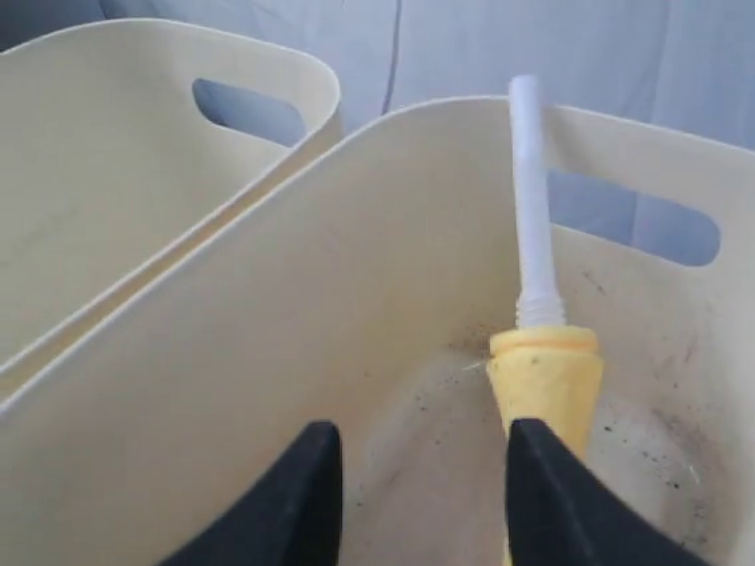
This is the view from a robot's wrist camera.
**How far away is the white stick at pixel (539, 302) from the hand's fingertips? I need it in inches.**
approx. 5.0 inches

